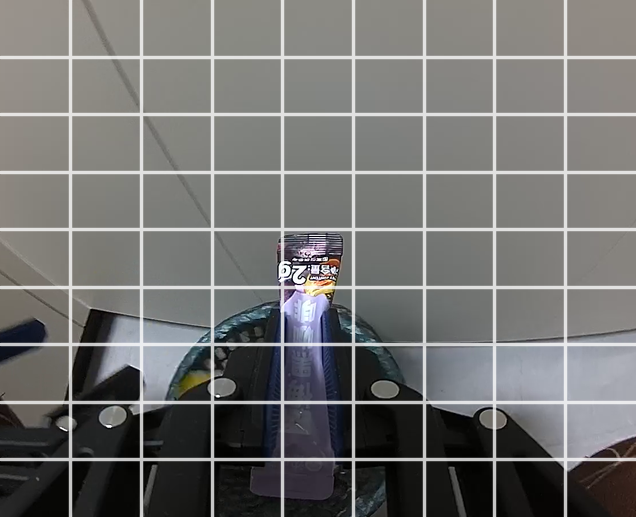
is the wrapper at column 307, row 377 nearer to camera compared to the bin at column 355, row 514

Yes.

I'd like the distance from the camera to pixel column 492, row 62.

Approx. 12.9 centimetres.

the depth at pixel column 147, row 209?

Approx. 27.3 centimetres.

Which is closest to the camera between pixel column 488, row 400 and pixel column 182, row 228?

Pixel column 182, row 228.

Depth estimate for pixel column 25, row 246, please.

Approx. 39.7 centimetres.

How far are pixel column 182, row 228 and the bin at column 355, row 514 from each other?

Approx. 32.5 centimetres.

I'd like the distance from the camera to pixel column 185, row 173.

Approx. 22.7 centimetres.

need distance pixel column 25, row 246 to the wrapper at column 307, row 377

Approx. 52.8 centimetres.

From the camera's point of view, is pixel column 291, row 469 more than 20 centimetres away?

No.

